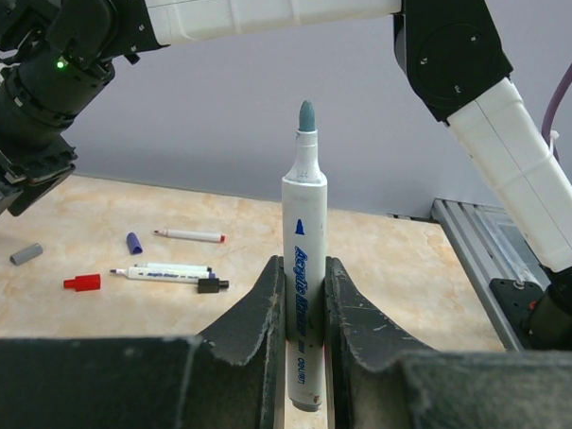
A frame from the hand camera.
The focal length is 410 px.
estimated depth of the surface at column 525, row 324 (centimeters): 45.4
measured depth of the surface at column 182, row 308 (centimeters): 42.9
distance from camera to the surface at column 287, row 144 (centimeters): 67.1
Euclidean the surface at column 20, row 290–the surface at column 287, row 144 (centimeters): 41.6
